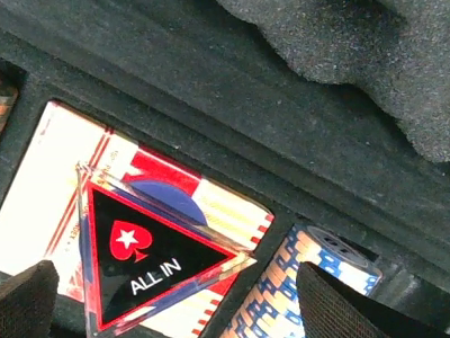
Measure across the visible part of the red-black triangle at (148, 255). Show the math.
Real size ≈ 4.1 cm
Opposite edges: (117, 192), (167, 293)
Size in the image = √((167 - 117)² + (293 - 192)²) = 113 px
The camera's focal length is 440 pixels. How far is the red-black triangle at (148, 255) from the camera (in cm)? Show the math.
Depth = focal length · real size / size in the image = 440 · 4.1 / 113 = 16.0 cm
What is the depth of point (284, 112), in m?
0.118
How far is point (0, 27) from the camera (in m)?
0.113
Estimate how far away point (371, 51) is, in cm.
11.2
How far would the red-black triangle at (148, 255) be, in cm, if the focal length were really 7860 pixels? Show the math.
Depth = focal length · real size / size in the image = 7860 · 4.1 / 113 = 285.2 cm
